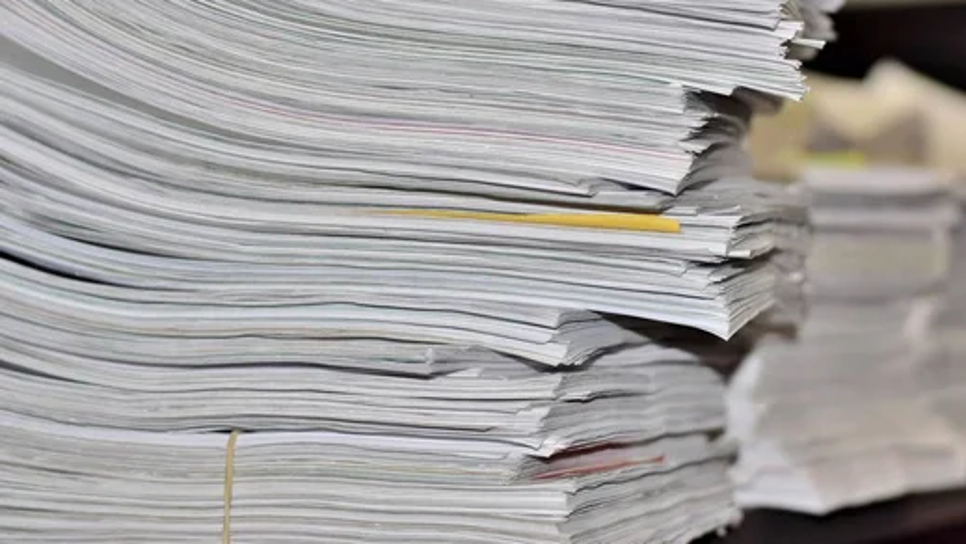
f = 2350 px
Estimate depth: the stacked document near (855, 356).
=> 113 centimetres
